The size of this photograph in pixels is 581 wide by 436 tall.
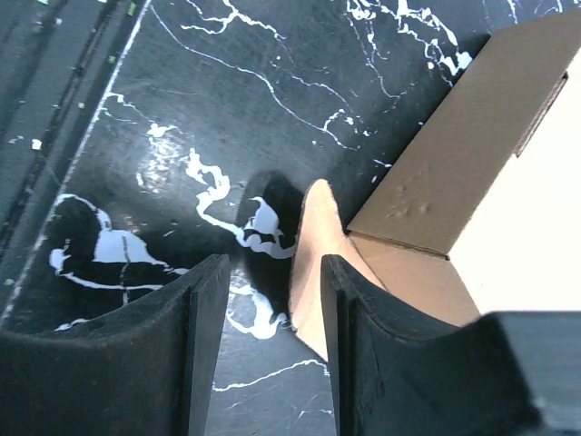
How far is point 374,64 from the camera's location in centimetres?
18.8

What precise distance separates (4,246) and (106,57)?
7.2 centimetres

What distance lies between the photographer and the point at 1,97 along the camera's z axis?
110mm

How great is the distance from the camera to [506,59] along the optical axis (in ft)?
0.691

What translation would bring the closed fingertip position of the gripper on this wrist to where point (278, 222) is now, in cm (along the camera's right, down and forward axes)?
(0.2, -1.6, 2.0)

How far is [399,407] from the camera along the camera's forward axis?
6.1cm

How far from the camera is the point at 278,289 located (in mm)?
175

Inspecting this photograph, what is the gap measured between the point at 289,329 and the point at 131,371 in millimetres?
132

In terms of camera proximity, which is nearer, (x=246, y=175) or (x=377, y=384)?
(x=377, y=384)

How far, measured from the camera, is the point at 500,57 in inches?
8.48

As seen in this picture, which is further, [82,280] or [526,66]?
[526,66]

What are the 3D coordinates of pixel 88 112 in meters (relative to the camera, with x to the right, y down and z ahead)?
(-0.070, -0.037, 0.122)

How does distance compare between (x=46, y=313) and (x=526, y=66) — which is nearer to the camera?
(x=46, y=313)

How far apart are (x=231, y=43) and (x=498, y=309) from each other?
6.79 inches

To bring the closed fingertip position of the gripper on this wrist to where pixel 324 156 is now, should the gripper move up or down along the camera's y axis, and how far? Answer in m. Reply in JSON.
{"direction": "up", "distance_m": 0.049}

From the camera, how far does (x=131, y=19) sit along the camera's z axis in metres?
0.124

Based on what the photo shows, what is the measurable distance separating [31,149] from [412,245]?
148 mm

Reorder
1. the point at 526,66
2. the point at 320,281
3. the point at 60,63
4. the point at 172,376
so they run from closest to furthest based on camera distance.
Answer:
the point at 172,376 < the point at 60,63 < the point at 320,281 < the point at 526,66

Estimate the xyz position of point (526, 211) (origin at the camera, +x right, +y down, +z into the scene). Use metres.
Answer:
(0.115, -0.005, 0.172)

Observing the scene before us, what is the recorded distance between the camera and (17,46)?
11.0 cm

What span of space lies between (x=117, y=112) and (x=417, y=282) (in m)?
0.151

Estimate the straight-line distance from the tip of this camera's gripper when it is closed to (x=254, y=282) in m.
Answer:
0.023

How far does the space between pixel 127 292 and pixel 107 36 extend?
0.092m

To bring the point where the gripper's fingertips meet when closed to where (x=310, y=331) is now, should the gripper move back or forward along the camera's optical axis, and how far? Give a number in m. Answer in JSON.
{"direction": "forward", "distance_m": 0.021}

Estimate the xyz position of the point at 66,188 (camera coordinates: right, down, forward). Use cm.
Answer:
(-7.7, -1.1, 12.1)

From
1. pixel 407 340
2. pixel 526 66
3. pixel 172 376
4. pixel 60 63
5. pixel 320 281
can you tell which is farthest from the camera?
pixel 526 66

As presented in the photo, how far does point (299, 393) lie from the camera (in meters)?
0.193
